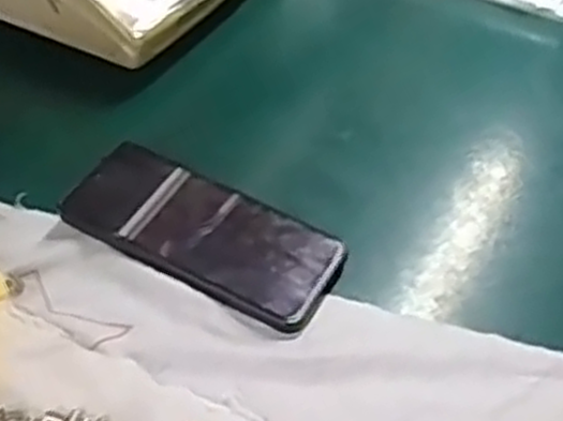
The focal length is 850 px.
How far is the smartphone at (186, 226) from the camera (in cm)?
50.3
